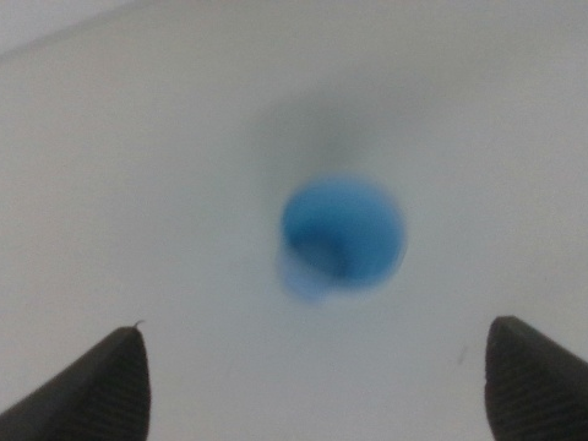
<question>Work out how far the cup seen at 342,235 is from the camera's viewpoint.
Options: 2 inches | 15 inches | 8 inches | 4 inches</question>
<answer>15 inches</answer>
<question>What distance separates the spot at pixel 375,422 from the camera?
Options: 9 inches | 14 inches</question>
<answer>14 inches</answer>
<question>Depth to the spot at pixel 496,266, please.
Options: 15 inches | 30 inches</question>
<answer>15 inches</answer>
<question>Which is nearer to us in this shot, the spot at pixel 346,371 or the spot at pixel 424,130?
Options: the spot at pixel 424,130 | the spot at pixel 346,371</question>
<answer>the spot at pixel 346,371</answer>
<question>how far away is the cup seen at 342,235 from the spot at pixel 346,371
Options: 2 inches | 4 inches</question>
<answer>4 inches</answer>
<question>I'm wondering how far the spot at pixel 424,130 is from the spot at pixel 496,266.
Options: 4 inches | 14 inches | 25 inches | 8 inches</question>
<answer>4 inches</answer>
